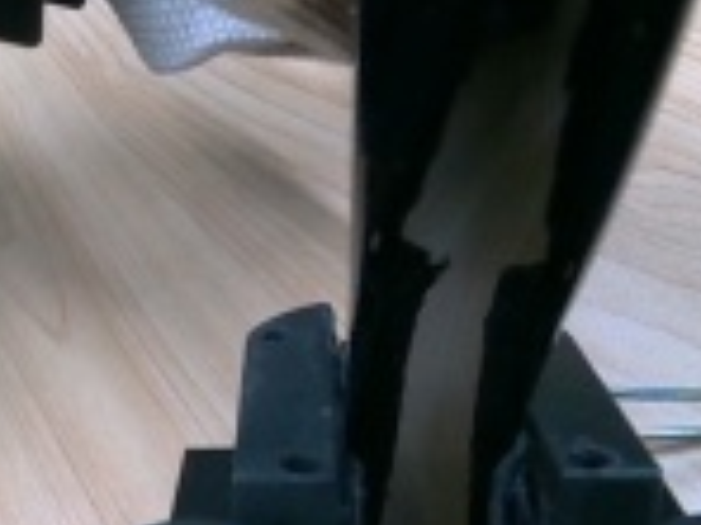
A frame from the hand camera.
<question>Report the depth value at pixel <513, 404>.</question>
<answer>approx. 7.5 cm</answer>
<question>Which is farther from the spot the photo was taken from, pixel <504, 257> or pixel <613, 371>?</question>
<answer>pixel <613, 371></answer>
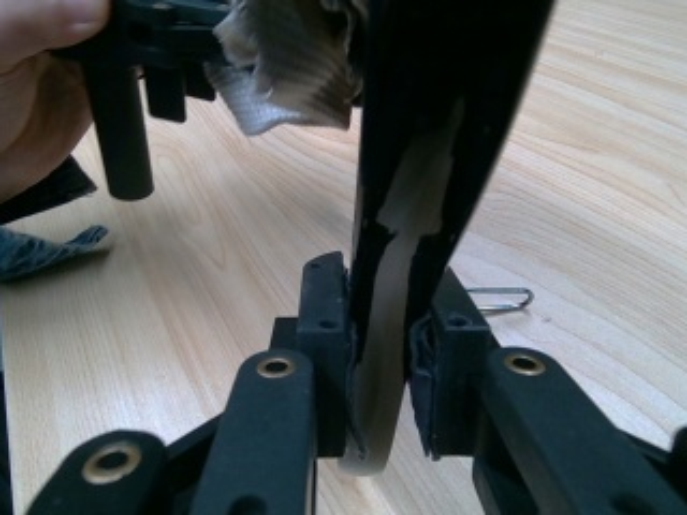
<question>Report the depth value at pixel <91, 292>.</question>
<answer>approx. 26.9 cm</answer>
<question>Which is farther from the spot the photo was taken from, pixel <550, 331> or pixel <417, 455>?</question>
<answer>pixel <550, 331></answer>
